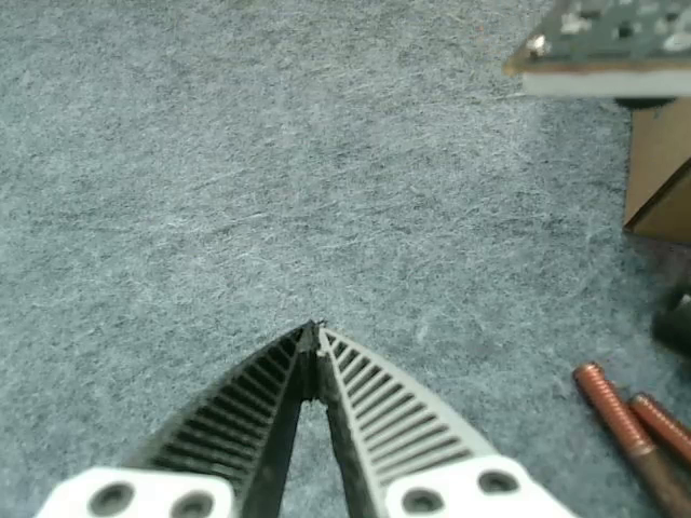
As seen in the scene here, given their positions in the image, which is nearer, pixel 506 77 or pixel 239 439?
pixel 239 439

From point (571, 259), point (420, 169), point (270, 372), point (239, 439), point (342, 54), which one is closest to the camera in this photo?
point (239, 439)

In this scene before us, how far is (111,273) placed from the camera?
197 mm

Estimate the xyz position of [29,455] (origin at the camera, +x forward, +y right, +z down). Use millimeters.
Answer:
(169, -110, 68)

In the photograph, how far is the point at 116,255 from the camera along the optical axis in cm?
20.0

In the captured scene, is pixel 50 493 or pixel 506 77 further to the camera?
pixel 506 77

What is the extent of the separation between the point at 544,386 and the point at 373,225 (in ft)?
0.280

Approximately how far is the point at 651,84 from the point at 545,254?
0.112 metres

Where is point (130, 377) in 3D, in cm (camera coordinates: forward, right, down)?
(17.8, -7.8, 4.3)

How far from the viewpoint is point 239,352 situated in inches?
7.02

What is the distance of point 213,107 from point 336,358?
0.524 ft

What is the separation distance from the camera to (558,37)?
0.290ft

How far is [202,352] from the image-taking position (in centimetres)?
17.9

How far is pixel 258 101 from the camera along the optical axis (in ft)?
0.748

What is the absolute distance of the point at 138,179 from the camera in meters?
0.215

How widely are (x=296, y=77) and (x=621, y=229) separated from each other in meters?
0.156

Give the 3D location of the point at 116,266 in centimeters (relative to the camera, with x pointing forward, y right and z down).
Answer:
(19.8, -9.3, 0.3)

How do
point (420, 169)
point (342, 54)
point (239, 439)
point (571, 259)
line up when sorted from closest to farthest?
point (239, 439) < point (571, 259) < point (420, 169) < point (342, 54)

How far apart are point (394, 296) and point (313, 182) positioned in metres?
0.061

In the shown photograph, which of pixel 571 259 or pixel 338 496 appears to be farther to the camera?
pixel 571 259

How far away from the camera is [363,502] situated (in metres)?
0.083

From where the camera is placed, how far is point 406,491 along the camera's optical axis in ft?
0.241

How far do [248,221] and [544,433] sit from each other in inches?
5.26
